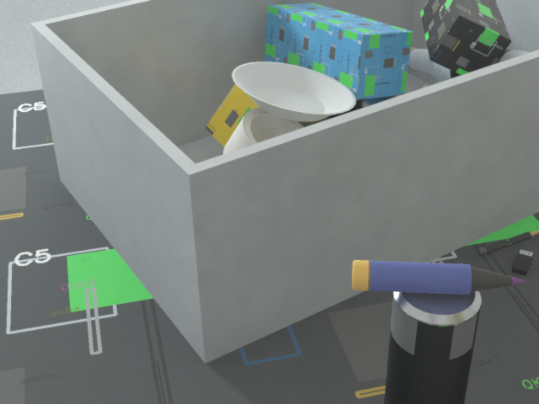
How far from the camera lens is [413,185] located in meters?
0.854

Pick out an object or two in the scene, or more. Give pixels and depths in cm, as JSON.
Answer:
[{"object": "pencil", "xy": [506, 242], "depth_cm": 95.0}, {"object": "plate", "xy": [293, 91], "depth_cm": 96.8}]

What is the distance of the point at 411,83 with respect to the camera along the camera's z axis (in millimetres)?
1302

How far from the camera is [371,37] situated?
945 millimetres

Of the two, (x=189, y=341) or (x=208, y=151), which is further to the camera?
(x=208, y=151)

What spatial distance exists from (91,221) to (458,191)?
44.2 cm

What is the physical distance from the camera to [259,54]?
1154 millimetres

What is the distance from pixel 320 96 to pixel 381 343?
304 millimetres

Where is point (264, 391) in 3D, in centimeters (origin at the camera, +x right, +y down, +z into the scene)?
(-0.5, 18.0, 77.8)

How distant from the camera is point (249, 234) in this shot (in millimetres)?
758

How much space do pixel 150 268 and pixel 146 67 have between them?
0.317 meters

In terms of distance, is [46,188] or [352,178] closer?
[352,178]

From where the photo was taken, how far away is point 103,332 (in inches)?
33.43

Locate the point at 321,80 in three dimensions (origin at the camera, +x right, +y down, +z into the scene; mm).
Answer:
(62, -145, 979)

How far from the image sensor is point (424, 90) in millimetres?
806

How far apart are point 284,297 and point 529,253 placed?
0.303 metres

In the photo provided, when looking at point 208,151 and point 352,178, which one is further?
point 208,151

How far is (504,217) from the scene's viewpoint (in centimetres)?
97.6
